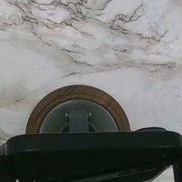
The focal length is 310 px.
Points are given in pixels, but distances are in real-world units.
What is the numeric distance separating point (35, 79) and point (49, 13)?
0.191ft

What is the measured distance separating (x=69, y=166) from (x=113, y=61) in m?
0.163

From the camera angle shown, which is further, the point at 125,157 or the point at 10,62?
the point at 10,62

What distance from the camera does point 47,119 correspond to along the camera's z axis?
26.9 cm

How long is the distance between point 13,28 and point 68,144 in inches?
7.20

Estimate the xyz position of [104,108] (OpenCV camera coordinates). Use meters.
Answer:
(0.012, 0.016, 0.271)

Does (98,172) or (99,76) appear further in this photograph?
(99,76)

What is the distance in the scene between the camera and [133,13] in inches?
10.91

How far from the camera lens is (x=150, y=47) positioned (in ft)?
0.918

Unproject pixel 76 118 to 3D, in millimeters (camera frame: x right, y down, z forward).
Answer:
(-12, 22, 252)

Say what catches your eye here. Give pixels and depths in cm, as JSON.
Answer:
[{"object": "phone stand", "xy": [79, 115], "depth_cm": 25.3}]

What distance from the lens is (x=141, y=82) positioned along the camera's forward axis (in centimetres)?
28.1

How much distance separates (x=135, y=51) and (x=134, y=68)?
0.015m

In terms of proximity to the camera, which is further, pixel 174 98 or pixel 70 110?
pixel 174 98

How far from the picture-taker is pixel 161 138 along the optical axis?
120 millimetres

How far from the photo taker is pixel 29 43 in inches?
10.77

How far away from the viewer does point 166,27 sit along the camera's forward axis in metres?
0.280

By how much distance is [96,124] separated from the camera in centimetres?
26.9
